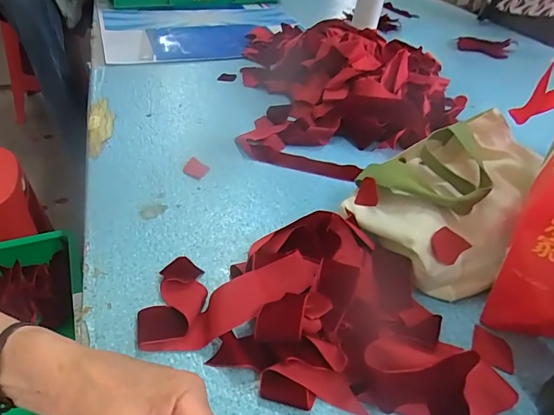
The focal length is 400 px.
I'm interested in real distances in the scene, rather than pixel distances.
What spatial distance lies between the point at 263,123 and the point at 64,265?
1.404 feet

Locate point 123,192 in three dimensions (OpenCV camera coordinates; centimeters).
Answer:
(-20.1, -2.0, 49.5)

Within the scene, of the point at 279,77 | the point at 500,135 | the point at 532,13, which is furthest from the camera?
the point at 532,13

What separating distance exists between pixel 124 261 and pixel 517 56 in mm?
1072

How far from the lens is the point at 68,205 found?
1.540 metres

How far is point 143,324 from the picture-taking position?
0.355 m

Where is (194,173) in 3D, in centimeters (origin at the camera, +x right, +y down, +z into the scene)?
(-11.9, -4.9, 55.4)

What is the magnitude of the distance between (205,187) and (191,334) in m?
0.229

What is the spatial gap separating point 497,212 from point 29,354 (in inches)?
17.43

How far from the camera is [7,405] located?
23.0 centimetres

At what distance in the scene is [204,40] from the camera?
0.997 metres

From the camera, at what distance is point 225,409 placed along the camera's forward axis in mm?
316

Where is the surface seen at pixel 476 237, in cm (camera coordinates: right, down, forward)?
(20.3, 3.1, 43.6)

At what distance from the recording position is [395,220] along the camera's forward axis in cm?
45.3

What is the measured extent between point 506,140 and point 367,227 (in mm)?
212

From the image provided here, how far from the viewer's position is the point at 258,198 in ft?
1.712

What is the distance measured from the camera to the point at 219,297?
358 mm

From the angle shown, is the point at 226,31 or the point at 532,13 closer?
the point at 226,31

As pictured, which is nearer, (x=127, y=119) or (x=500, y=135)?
(x=500, y=135)

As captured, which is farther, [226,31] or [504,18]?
[504,18]

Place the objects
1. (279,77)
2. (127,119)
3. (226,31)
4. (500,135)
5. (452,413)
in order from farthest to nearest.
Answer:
1. (226,31)
2. (279,77)
3. (127,119)
4. (500,135)
5. (452,413)

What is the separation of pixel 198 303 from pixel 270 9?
107.3 cm

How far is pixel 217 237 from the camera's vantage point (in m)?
0.461
